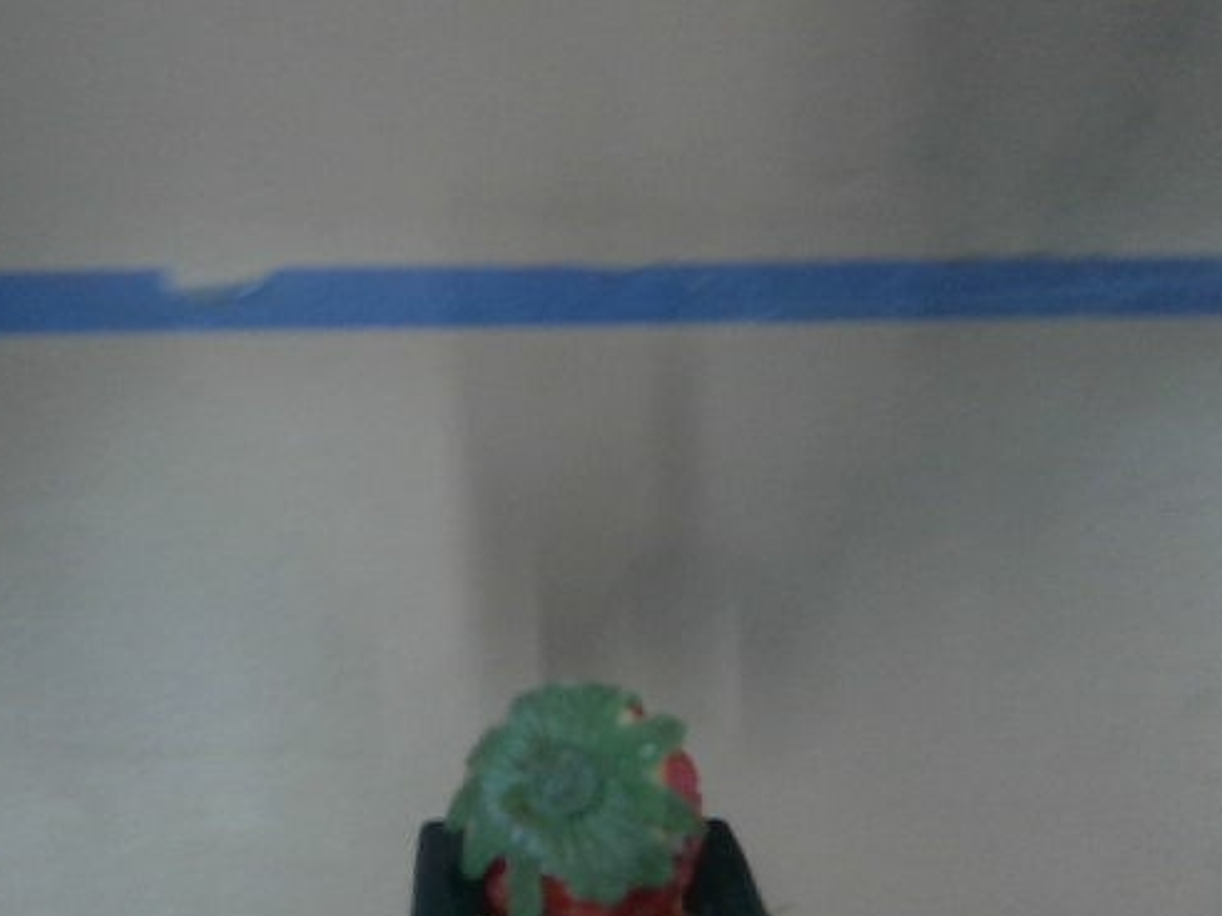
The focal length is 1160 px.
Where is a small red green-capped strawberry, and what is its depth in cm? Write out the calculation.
Pixel: (573, 812)
Opposite edges: (464, 784), (695, 861)
Size in pixels = √((695 − 464)² + (861 − 784)²) = 243 px
True size ≈ 3.0 cm
Distance from the camera = focal length × true size / size in pixels = 1160 × 3.0 / 243 = 14.3 cm
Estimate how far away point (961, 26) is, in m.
0.181
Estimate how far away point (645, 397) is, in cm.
18.7
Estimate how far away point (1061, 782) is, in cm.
20.4
